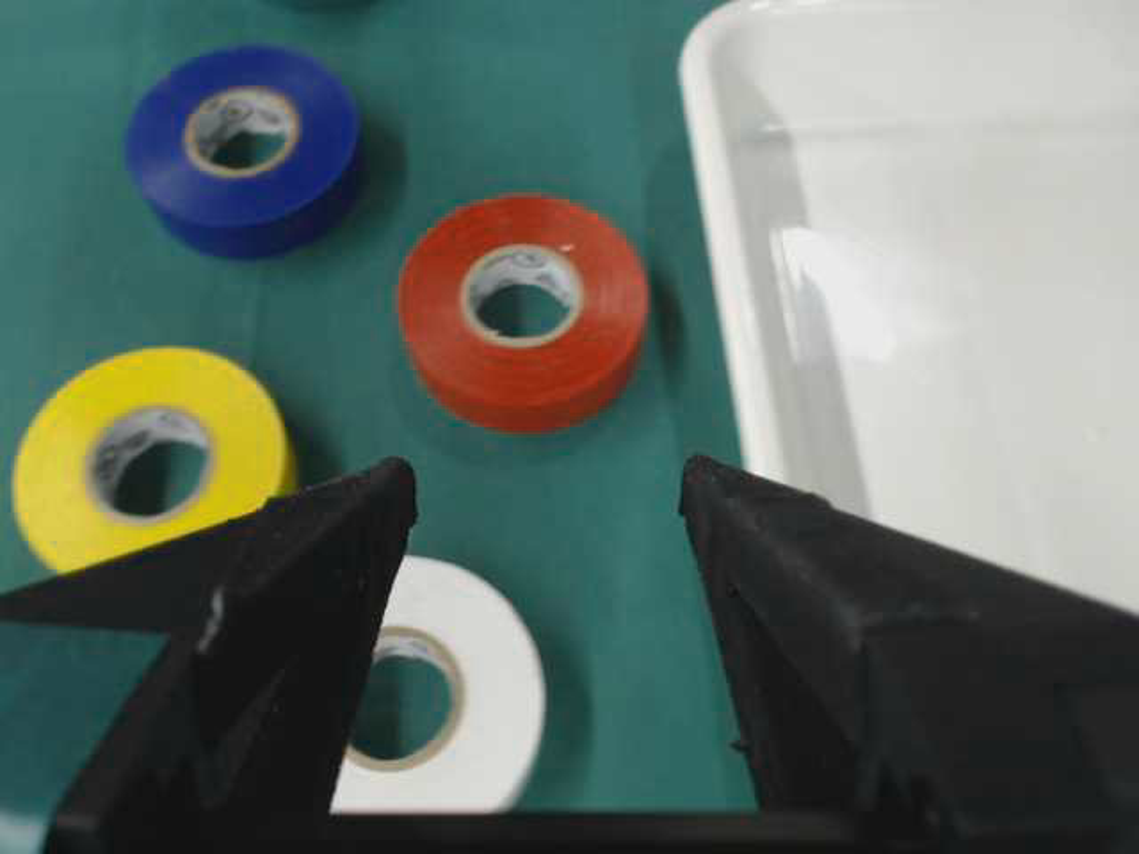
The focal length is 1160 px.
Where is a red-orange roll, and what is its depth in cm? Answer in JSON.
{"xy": [536, 383], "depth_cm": 32.9}
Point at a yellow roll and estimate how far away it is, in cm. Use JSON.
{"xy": [139, 399], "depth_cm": 32.7}
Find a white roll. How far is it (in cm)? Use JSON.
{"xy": [449, 621], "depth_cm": 29.9}
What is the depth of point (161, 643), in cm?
8.6
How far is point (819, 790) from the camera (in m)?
0.12
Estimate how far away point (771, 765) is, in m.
0.12
